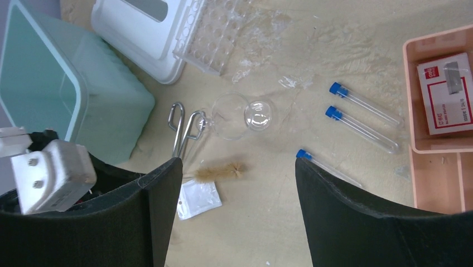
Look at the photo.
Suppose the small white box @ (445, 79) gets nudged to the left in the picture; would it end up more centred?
yes

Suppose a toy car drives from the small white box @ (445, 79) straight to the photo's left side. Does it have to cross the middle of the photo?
yes

